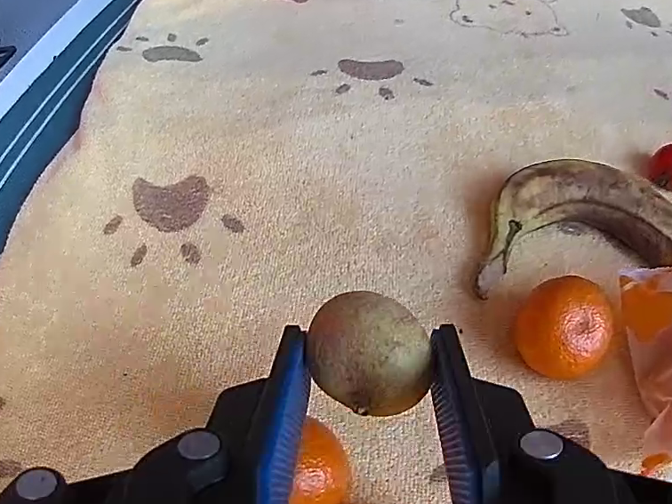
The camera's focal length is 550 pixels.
Q1. Would the brownish-green round fruit at pixel [366, 351] go between two walls 6cm apart? Format: JSON
A1. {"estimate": true}

Q2. between the paw-print blanket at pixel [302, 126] and the brownish-green round fruit at pixel [366, 351] which is further from camera
Format: JSON
A2. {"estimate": "paw-print blanket"}

